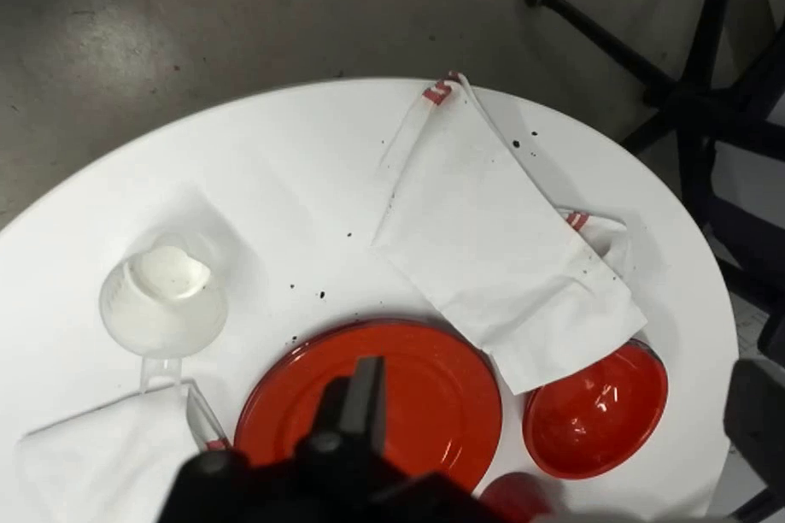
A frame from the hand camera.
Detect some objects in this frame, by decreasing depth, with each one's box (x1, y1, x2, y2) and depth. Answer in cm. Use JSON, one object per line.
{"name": "red bowl", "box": [523, 341, 667, 479], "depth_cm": 65.4}
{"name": "red plate", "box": [235, 320, 501, 491], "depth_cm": 60.0}
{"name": "white cloth towel", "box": [372, 73, 646, 393], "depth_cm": 52.9}
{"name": "clear plastic measuring cup", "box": [99, 232, 227, 390], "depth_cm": 44.5}

